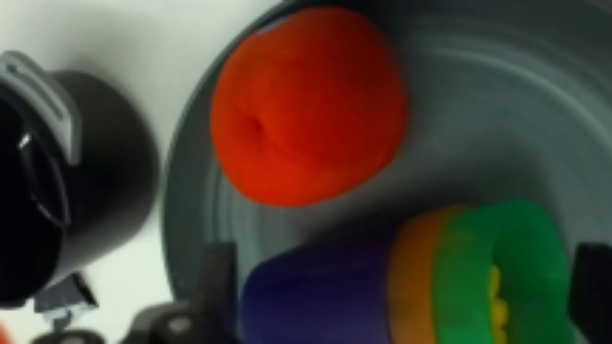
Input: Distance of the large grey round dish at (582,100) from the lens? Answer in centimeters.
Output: 24.0 cm
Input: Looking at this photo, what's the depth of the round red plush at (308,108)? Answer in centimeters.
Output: 21.6 cm
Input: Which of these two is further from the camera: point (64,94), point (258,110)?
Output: point (64,94)
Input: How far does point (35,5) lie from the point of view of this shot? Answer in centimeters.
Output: 36.0 cm
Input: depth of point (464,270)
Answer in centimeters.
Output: 21.0 cm
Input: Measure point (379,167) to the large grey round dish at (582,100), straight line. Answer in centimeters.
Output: 8.0 cm
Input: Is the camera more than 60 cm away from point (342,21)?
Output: no
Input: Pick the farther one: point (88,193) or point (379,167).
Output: point (88,193)
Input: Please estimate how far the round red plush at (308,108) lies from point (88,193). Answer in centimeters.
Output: 13.1 cm
